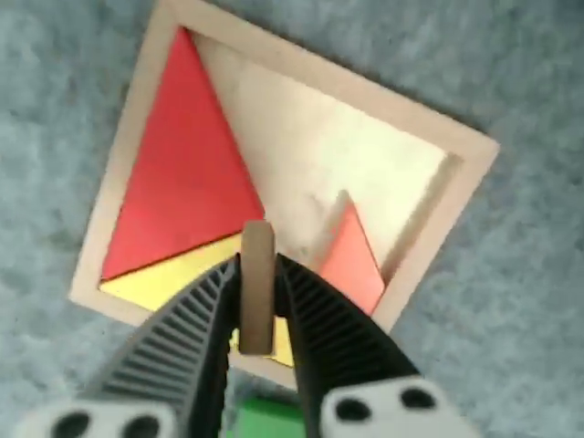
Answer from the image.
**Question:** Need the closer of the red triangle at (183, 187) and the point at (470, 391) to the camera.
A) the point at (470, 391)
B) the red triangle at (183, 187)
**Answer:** B) the red triangle at (183, 187)

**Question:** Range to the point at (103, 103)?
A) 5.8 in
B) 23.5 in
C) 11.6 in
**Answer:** A) 5.8 in

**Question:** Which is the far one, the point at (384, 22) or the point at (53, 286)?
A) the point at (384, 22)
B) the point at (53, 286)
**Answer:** B) the point at (53, 286)

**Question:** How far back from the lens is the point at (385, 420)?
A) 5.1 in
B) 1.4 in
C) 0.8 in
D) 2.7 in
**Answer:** D) 2.7 in

